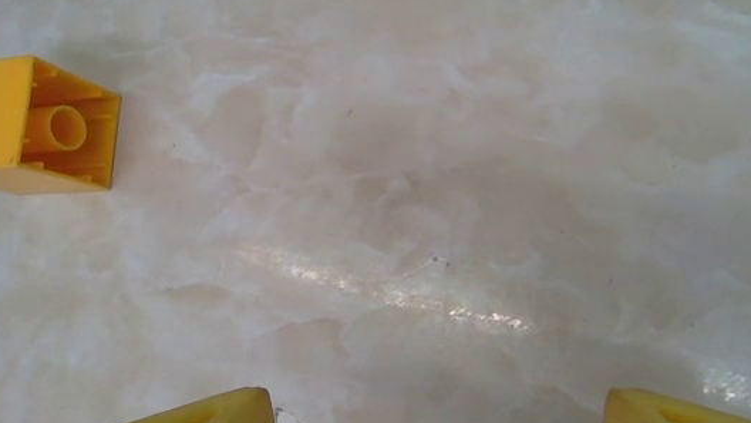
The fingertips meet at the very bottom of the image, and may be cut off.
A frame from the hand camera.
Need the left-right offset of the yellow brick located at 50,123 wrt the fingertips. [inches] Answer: 4.4 in left
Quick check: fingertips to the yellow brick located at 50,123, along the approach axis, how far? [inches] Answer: Approx. 3.4 in
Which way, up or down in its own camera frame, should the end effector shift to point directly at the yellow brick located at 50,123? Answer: Up
